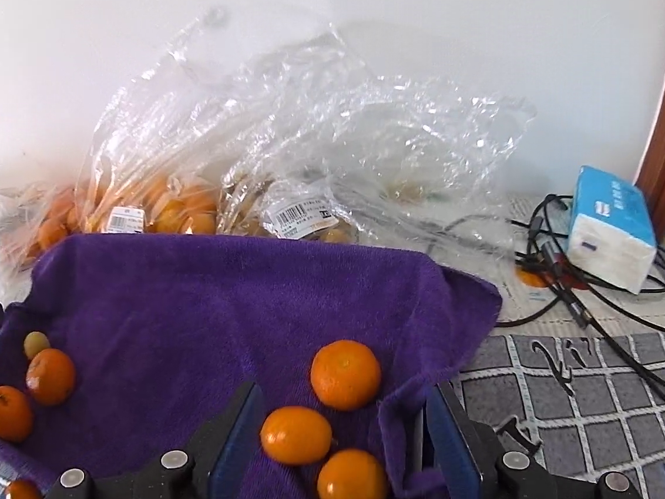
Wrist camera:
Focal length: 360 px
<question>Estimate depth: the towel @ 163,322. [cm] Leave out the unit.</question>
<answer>24.5</answer>
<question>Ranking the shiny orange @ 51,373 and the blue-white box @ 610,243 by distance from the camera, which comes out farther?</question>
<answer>blue-white box</answer>
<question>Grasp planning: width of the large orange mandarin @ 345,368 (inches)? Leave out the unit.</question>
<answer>1.5</answer>
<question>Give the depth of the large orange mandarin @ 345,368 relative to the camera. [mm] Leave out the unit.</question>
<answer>192</answer>
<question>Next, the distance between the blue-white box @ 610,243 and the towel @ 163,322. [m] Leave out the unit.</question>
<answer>0.380</answer>
